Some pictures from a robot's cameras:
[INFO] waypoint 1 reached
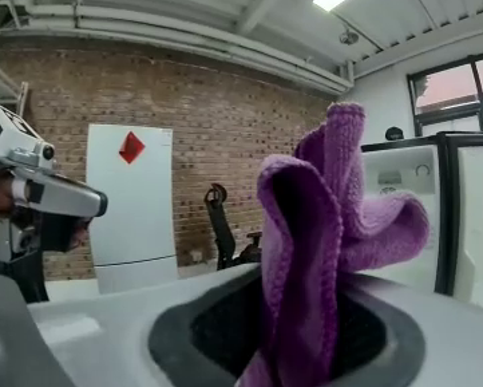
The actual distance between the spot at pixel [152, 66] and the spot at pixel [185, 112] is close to 0.53 m.
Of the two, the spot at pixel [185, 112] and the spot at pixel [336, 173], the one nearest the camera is the spot at pixel [336, 173].
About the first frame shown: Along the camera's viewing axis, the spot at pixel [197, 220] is 1.90 m out.
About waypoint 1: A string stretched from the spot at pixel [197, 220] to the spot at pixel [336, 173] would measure 1.90 m.
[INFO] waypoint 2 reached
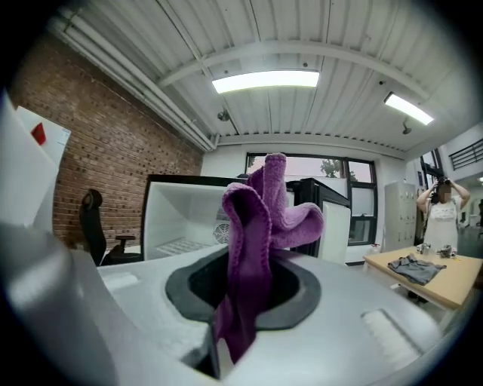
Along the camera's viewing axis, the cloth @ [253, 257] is 0.08 m out.
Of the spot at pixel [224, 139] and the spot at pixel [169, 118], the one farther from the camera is the spot at pixel [224, 139].
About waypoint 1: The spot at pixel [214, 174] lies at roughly 1.95 m from the camera.
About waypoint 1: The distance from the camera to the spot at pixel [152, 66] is 1.62 m.
